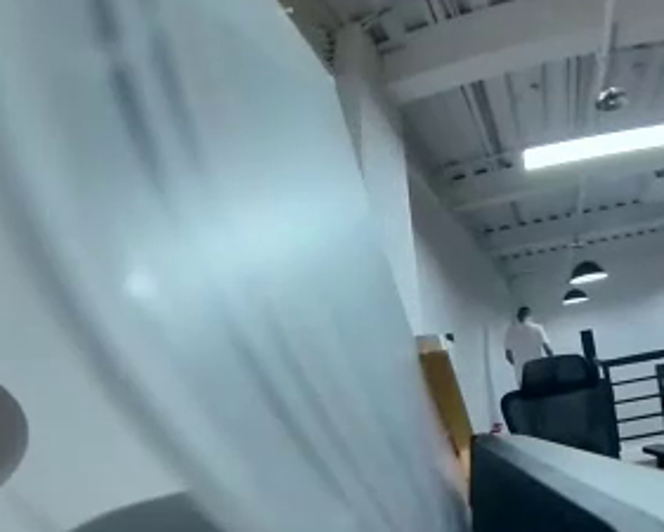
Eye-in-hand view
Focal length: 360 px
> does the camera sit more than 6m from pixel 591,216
No
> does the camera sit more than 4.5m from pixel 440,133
No
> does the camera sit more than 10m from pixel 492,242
No
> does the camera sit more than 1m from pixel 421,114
Yes
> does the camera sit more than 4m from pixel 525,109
No
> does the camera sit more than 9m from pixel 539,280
No
